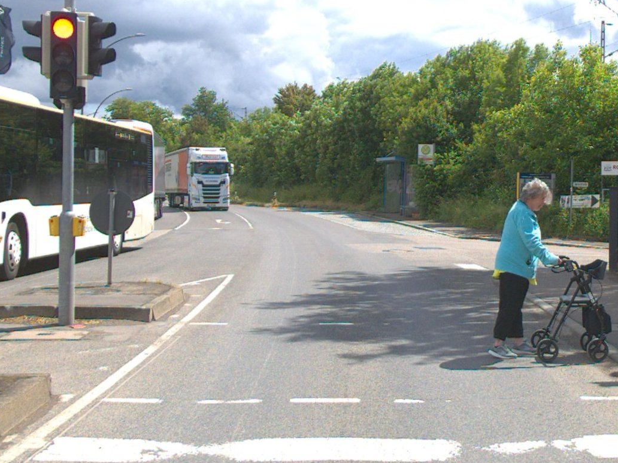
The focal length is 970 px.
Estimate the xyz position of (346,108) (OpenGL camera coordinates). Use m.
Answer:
(2.49, 7.87, -64.86)

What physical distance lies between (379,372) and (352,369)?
255 mm

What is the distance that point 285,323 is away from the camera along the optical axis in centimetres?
1105

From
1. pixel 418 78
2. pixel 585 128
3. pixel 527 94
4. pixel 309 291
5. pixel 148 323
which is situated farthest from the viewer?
pixel 418 78

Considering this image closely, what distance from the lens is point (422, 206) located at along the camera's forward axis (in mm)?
45625

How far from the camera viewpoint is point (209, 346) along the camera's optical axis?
30.9 feet

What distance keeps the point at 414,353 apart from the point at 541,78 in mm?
27501

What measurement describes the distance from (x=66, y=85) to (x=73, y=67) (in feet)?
0.61

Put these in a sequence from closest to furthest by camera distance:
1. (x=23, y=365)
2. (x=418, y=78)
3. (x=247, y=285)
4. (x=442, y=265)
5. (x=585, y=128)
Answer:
1. (x=23, y=365)
2. (x=247, y=285)
3. (x=442, y=265)
4. (x=585, y=128)
5. (x=418, y=78)

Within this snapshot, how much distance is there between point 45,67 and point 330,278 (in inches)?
275

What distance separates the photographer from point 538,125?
117 ft

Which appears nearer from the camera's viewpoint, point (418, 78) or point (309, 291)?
point (309, 291)

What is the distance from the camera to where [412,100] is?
5141 centimetres

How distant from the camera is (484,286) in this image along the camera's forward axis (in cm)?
1458

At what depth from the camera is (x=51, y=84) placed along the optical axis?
1006 cm

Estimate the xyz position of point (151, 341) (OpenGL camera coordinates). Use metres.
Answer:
(-1.52, -1.02, -9.72)

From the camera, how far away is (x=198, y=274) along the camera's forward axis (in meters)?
17.2

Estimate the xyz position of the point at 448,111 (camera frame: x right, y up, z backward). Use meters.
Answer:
(6.71, 5.51, -46.14)

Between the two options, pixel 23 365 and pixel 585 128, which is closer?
pixel 23 365

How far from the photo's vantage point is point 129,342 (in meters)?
9.70

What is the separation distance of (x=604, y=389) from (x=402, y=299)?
5.94m

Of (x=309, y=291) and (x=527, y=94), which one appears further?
(x=527, y=94)

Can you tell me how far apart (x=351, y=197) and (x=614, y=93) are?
32.7m
